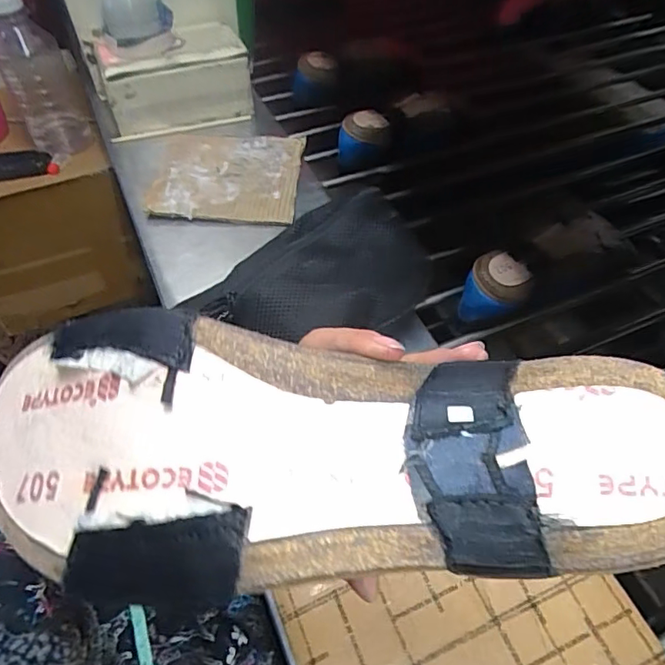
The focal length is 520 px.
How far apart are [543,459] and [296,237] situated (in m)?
0.373

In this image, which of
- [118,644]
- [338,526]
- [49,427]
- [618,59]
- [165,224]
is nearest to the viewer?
[338,526]

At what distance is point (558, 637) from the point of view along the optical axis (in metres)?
0.353

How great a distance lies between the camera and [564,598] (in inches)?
14.50

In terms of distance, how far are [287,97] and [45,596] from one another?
0.842m

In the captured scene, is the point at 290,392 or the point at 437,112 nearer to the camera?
the point at 290,392

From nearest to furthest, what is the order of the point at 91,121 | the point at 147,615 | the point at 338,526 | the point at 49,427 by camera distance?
the point at 338,526 → the point at 49,427 → the point at 147,615 → the point at 91,121

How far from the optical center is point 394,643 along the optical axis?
0.351 meters

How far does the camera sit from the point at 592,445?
14.9 centimetres

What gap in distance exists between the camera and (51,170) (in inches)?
32.95

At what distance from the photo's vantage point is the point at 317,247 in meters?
0.483

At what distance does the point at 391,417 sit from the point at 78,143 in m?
0.967

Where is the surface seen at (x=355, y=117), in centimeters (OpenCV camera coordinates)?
(3.2, -30.2, 74.0)

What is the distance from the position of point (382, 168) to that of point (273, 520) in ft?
2.316

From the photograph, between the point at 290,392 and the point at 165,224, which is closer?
the point at 290,392

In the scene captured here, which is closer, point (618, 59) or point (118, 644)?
point (118, 644)

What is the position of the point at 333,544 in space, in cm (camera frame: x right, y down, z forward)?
(0.0, 6.0, 14.5)

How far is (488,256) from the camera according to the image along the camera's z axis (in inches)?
22.21

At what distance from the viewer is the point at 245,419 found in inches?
6.16

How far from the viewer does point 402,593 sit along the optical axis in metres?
0.369

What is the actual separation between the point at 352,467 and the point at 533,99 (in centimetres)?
102.2

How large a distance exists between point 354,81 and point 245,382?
2.541ft

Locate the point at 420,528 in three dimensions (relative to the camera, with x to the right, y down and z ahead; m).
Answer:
(0.025, 0.056, 0.148)
